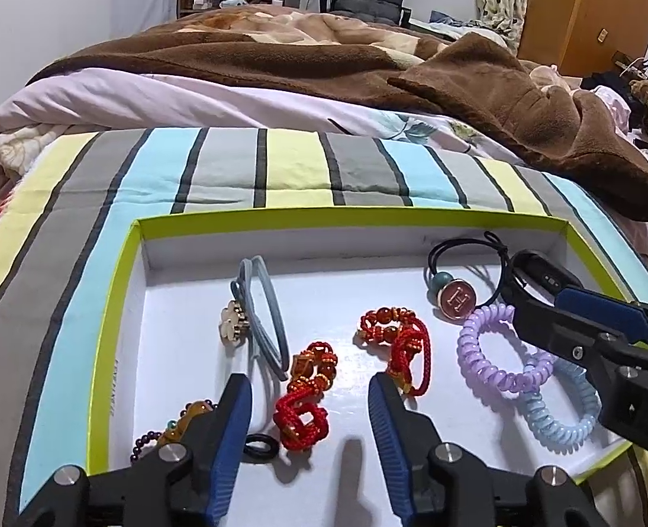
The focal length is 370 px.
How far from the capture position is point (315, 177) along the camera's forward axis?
24.8cm

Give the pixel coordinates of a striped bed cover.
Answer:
[218,171]

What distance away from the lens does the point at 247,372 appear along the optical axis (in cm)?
14.3

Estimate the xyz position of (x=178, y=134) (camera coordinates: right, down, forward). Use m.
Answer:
(-0.123, -0.112, 0.280)

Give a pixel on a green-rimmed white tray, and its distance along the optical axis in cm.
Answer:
(344,225), 18.7 cm

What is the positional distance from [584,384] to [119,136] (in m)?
0.384

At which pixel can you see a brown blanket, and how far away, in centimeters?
(313, 59), 57.9 centimeters

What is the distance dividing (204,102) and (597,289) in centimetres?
46.7

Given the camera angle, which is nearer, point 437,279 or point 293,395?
point 293,395

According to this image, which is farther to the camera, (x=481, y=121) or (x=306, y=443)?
(x=481, y=121)

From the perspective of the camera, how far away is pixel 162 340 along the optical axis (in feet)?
0.486

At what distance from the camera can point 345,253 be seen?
196 millimetres

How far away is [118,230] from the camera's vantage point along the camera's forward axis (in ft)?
0.630

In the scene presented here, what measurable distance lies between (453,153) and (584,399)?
0.255m

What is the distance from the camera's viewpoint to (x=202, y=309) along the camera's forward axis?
163 millimetres

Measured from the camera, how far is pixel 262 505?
106 millimetres

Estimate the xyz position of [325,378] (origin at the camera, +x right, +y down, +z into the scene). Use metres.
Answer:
(0.001, 0.045, 0.140)

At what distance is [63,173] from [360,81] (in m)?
0.512

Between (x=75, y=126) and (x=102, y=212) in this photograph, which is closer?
(x=102, y=212)

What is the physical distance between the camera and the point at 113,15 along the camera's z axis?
1208 mm
